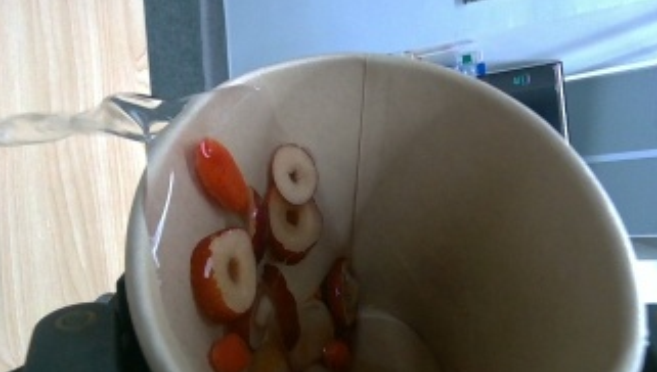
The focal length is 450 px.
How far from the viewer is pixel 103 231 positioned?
40.4cm

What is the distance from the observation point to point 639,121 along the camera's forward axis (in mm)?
1805

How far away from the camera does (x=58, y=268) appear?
0.36 metres

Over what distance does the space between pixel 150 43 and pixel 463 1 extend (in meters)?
0.95

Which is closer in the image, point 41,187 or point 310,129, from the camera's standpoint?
point 310,129

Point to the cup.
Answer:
[492,213]

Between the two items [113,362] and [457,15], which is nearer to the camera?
[113,362]

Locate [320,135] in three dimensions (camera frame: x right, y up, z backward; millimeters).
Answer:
(-2, 13, -116)

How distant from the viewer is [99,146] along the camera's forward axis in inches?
16.23

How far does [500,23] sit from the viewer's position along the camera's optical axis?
131.2 centimetres

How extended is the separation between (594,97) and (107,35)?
6.321 ft

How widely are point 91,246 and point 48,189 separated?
2.52 inches

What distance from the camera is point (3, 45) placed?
0.34 m

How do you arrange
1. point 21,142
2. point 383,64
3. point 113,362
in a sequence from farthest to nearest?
point 21,142, point 383,64, point 113,362

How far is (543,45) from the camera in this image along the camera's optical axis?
1.46m

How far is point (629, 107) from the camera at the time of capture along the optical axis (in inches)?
71.39

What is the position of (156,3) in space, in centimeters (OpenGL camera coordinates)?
(-54.2, 57.7, -139.7)

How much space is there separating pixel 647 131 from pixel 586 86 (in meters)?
0.29
